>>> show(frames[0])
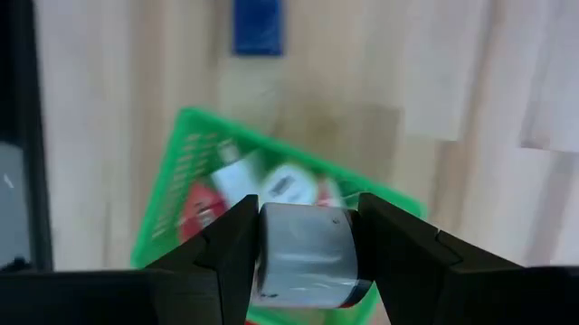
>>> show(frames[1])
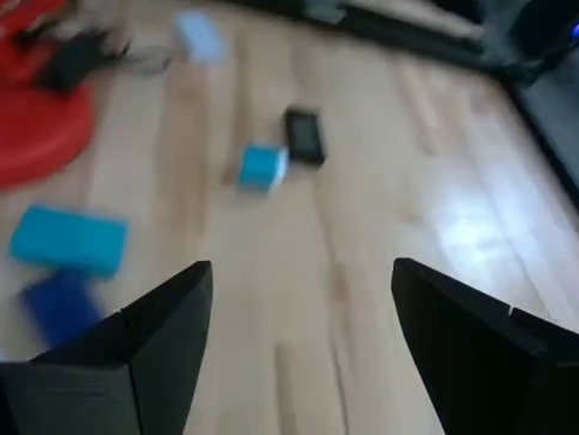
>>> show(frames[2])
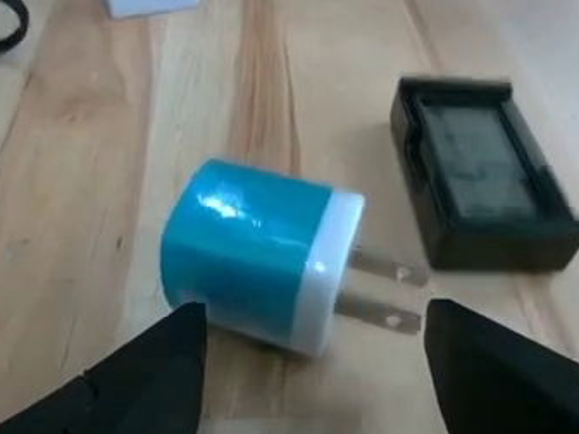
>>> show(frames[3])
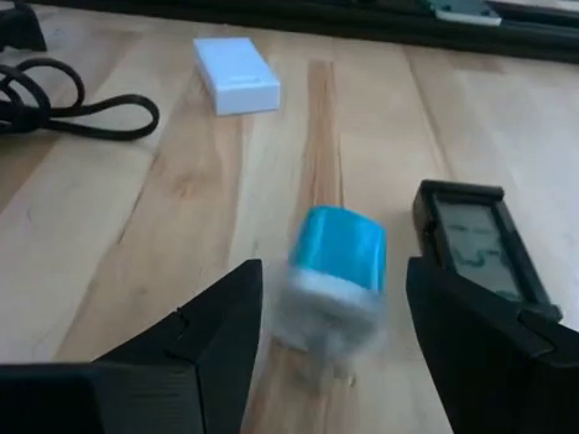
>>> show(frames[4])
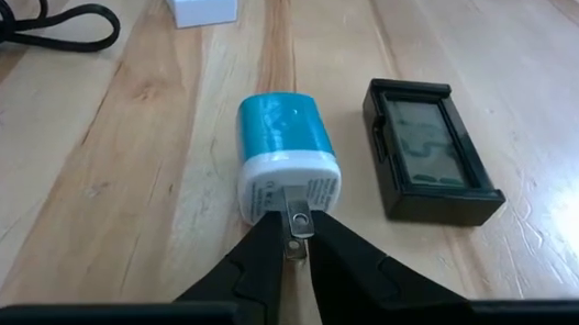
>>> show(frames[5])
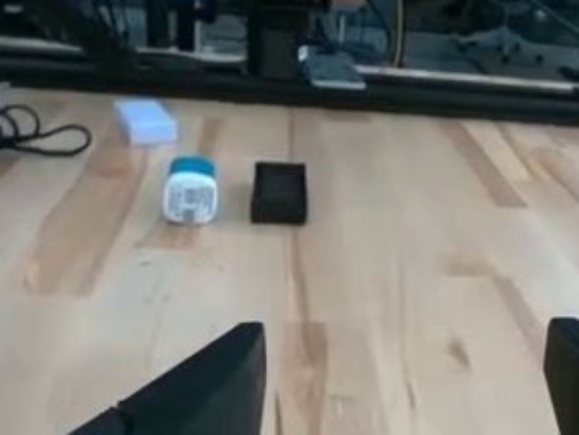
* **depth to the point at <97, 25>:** 60.1 centimetres
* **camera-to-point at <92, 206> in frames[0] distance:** 24.3 centimetres
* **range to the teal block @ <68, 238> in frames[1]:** 23.9 centimetres
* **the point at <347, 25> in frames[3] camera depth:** 29.2 centimetres
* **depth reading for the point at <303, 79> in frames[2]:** 19.1 centimetres
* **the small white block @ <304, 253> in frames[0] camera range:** 8.7 centimetres
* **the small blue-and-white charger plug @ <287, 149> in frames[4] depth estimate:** 10.4 centimetres
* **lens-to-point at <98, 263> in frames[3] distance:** 14.1 centimetres
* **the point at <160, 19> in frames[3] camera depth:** 29.7 centimetres
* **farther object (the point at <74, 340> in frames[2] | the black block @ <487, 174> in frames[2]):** the black block @ <487, 174> in frames[2]
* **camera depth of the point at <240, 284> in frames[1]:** 28.0 centimetres
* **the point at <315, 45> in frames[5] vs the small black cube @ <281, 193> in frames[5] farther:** the point at <315, 45> in frames[5]
